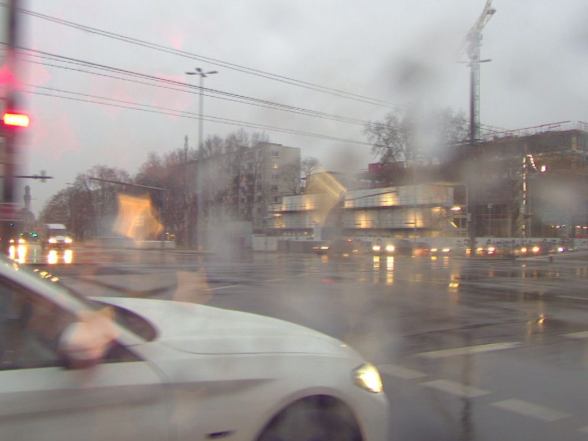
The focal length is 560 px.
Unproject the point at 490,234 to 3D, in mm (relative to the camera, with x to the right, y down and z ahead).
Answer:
(25187, 1769, 75443)

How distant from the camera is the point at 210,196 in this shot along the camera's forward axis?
43.6m

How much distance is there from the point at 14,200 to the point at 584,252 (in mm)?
44892

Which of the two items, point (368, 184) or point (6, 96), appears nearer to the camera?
point (6, 96)

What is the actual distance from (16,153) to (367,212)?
72.1m

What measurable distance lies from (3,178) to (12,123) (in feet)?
3.04

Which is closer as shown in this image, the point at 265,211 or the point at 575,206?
the point at 575,206

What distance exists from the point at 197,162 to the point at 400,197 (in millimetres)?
37304

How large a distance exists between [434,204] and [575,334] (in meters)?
67.6

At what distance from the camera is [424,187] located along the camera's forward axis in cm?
7327

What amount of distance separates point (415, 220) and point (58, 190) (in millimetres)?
61115

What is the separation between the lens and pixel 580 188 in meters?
84.8

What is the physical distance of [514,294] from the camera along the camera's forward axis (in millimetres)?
41143

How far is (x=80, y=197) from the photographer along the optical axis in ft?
53.7

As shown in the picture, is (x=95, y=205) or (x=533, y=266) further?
(x=533, y=266)

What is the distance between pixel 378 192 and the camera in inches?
3075

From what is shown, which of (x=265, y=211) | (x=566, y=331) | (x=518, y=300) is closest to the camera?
(x=566, y=331)

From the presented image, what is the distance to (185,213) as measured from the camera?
43.2m

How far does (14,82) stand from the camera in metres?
9.45

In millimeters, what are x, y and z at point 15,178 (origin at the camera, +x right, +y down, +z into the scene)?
(-4957, -716, 9446)

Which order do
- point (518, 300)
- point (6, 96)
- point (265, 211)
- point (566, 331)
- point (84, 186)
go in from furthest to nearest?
point (265, 211), point (518, 300), point (84, 186), point (6, 96), point (566, 331)

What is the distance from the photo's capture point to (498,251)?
4611cm

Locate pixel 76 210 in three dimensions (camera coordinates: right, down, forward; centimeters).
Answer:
(-674, -31, 1663)
